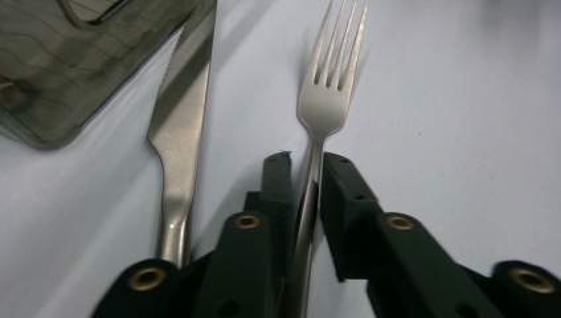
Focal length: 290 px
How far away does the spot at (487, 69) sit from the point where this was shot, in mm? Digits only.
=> 169
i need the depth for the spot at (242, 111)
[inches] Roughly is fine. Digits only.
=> 5
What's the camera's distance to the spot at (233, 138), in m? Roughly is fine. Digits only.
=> 0.12
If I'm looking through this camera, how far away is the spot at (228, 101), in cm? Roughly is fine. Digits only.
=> 13
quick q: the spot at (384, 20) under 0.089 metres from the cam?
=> no
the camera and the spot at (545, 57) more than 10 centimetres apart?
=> yes
